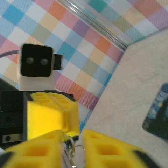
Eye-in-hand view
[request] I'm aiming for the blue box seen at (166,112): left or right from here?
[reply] right
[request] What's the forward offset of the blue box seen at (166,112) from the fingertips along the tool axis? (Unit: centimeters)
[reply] 16.6 centimeters
